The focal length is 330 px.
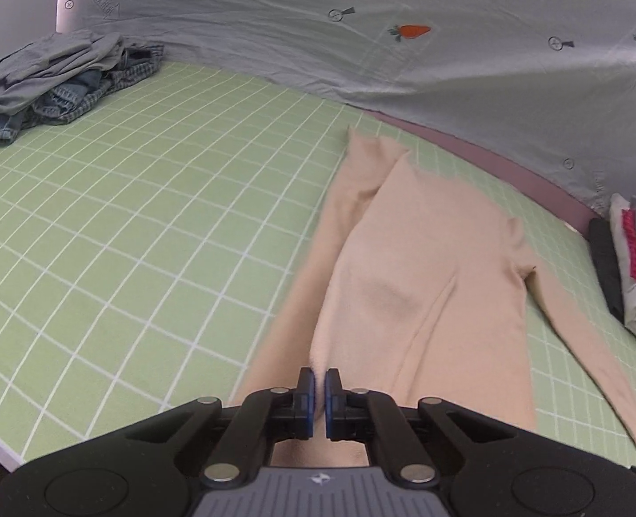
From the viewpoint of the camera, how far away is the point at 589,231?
1.944 feet

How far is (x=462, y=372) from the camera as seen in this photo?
25.0 cm

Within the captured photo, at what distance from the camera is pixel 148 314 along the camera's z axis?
214mm

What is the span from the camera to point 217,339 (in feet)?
0.713

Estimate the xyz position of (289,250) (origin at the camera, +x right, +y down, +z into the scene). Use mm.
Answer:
(-25, -7, 295)

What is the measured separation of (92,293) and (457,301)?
325 millimetres

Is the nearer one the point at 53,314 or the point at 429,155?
the point at 53,314

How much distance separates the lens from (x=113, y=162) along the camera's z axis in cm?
31.8

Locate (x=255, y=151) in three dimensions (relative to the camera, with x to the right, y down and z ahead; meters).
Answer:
(-0.077, -0.134, 0.396)

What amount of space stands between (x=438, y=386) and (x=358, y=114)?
1.679ft

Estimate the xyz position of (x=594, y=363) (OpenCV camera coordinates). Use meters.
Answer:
(0.383, 0.130, 0.319)

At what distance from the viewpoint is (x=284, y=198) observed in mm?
345

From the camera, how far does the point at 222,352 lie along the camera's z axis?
21.2cm

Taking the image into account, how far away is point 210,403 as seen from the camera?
8.6 centimetres

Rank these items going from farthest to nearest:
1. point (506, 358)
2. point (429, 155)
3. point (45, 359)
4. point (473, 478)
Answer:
1. point (429, 155)
2. point (506, 358)
3. point (45, 359)
4. point (473, 478)

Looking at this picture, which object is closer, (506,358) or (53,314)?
(53,314)

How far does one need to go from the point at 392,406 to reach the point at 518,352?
0.275 m

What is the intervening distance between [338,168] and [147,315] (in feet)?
0.977

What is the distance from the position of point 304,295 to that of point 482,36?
0.567m

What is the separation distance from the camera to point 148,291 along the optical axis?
0.743ft

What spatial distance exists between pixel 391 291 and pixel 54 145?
0.454 meters

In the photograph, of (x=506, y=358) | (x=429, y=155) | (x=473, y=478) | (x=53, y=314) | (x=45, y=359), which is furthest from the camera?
(x=429, y=155)

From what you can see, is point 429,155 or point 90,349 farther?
point 429,155
